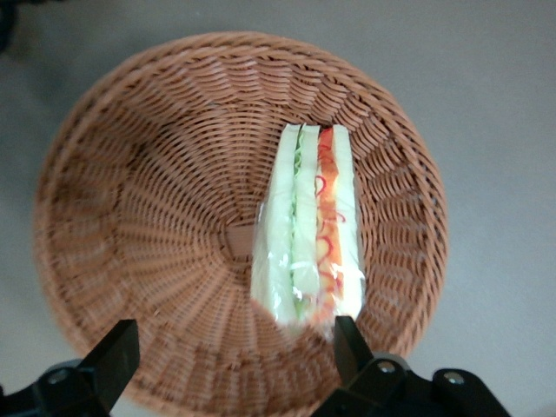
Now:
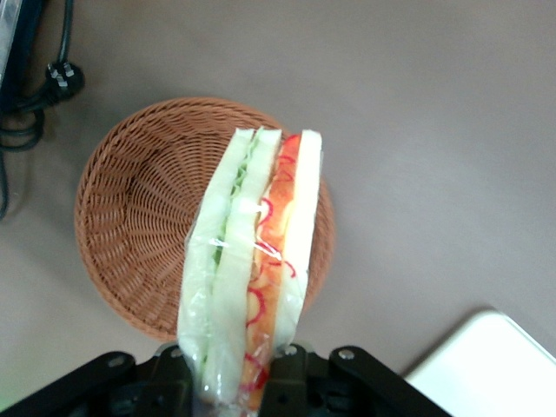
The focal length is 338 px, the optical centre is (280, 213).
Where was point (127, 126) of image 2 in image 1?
[158, 59]
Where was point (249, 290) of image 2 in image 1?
moved
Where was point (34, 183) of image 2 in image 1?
out of view
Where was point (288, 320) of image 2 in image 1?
moved
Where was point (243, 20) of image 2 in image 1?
out of view
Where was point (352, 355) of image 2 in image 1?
on the gripper
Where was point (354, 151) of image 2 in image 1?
[472, 173]
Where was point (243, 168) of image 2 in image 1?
moved
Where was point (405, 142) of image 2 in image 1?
[544, 174]
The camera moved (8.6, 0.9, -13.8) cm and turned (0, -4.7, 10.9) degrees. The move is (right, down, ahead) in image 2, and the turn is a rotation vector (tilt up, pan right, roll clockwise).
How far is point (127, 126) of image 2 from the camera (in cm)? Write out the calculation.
Match in image 1: (158, 59)
Lens distortion: small
Corrected for the turn = (158, 59) rotated by (0, 4.7, -10.9) degrees = (163, 86)
Shift in y = 86 - 126 = -40 px
Pixels from centre = 86 - 213 = -127 px
Depth = (focal length * move down - pixels from centre * move ahead) / shift = (338 * 0.9 - (-127) * (-13.8)) / (-40) = (304.2 - 1752.6) / (-40) = -1448.4 / (-40) = 36.2 cm
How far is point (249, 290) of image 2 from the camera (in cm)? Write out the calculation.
Match in image 1: it moved, so can't triangulate
Depth by eye: about 11.2 cm
